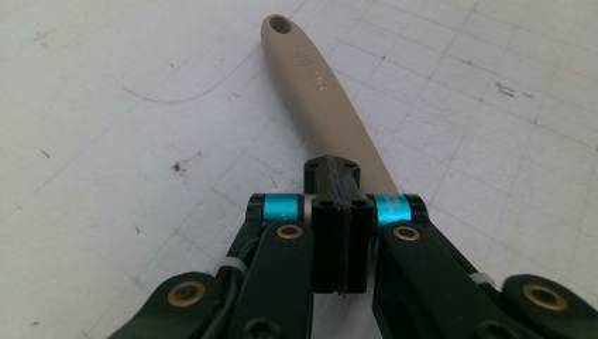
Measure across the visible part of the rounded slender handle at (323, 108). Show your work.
Actual span ~ 1.9 cm
Endpoints: (298, 122), (346, 97)
Span in pixels = sqrt((346 - 298)**2 + (122 - 97)**2) = 54 px
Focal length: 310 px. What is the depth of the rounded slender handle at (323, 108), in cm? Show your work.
Distance from the camera = focal length * actual span / span in pixels = 310 * 1.9 / 54 = 10.9 cm
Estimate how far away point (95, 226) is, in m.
0.110
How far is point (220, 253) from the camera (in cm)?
10.4
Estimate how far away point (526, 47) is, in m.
0.151
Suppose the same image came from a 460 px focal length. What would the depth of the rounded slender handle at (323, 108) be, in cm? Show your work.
Distance from the camera = focal length * actual span / span in pixels = 460 * 1.9 / 54 = 16.2 cm
